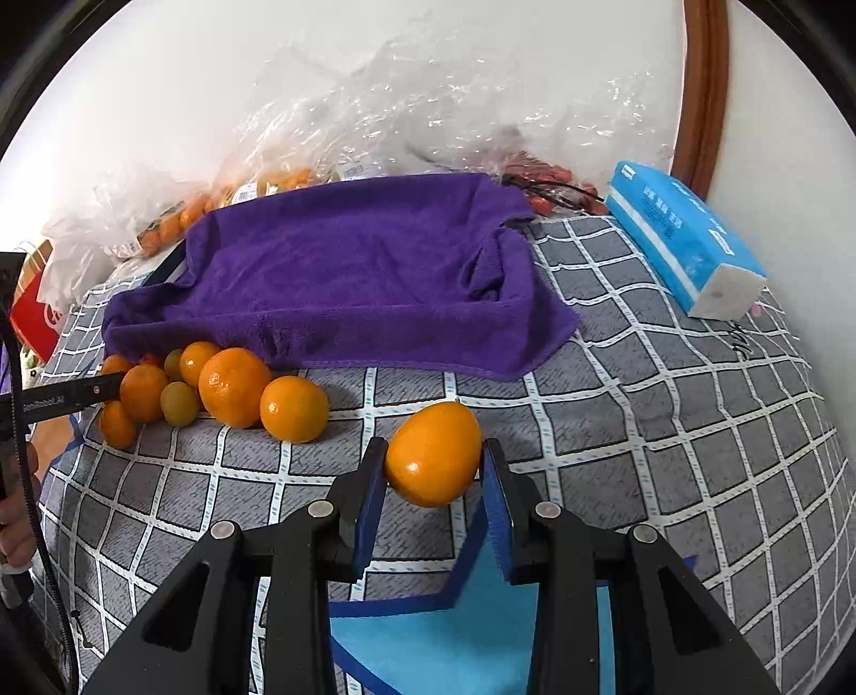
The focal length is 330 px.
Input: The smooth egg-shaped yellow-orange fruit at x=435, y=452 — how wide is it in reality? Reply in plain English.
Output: The physical width of the smooth egg-shaped yellow-orange fruit at x=435, y=452 comes out to 1.2 in.
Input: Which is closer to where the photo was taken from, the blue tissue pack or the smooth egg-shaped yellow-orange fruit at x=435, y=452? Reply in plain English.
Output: Comparing how far the blue tissue pack and the smooth egg-shaped yellow-orange fruit at x=435, y=452 are from the camera, the nearer is the smooth egg-shaped yellow-orange fruit.
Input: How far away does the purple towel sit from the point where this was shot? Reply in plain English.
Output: The purple towel lies at roughly 9.0 in from the camera.
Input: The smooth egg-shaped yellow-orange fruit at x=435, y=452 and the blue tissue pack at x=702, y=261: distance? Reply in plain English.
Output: The estimated distance from the blue tissue pack at x=702, y=261 to the smooth egg-shaped yellow-orange fruit at x=435, y=452 is 8.4 in.
